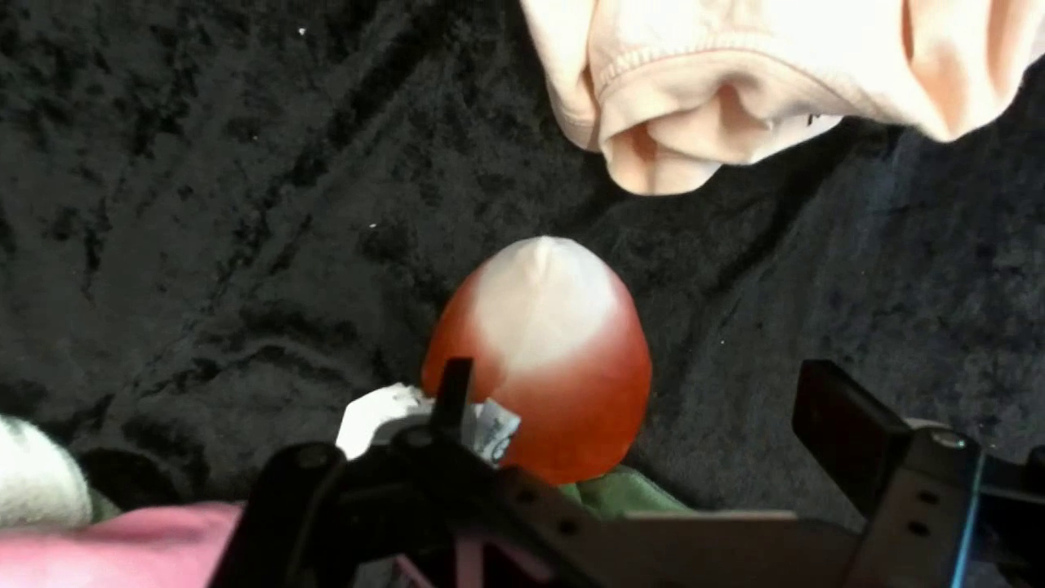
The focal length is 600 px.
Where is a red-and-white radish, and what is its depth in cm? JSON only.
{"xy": [550, 358], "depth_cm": 17.0}
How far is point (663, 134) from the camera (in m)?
0.192
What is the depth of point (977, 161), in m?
0.272
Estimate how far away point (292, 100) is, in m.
0.207
